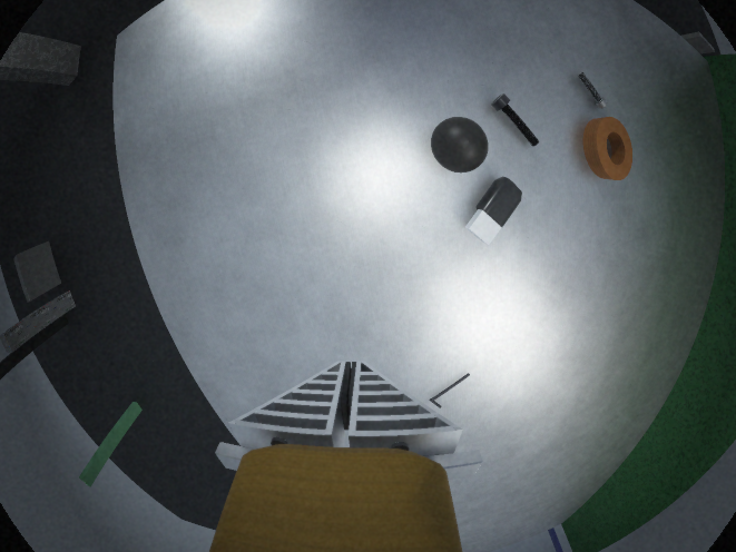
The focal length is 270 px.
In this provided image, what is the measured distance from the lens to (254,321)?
22.7 centimetres

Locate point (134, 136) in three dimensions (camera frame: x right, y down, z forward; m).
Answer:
(-0.223, -0.135, 0.162)

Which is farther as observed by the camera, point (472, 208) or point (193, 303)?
point (193, 303)

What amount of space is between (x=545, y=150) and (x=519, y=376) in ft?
0.78

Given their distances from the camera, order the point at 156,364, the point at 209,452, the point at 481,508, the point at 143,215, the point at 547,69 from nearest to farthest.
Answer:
the point at 547,69 < the point at 143,215 < the point at 481,508 < the point at 156,364 < the point at 209,452

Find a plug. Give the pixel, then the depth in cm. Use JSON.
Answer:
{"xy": [494, 209], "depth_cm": 17.8}

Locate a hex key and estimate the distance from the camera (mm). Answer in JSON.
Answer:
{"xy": [447, 390], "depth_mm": 255}

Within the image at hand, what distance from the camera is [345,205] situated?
19.4 cm

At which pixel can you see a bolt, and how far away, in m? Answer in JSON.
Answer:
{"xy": [513, 118], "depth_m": 0.160}

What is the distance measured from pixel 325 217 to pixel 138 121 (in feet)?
0.71

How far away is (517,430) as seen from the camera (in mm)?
295

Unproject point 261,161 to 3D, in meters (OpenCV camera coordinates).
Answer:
(-0.081, -0.087, 0.181)

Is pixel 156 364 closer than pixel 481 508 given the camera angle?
No

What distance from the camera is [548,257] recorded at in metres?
0.21

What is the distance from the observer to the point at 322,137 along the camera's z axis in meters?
0.18

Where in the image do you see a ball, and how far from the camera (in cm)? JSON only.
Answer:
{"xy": [459, 145], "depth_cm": 14.4}

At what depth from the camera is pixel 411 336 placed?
23.4 centimetres

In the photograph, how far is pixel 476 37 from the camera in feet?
0.47

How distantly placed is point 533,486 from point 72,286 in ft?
8.26

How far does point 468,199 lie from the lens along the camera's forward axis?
19.3 cm

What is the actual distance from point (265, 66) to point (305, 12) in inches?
2.29
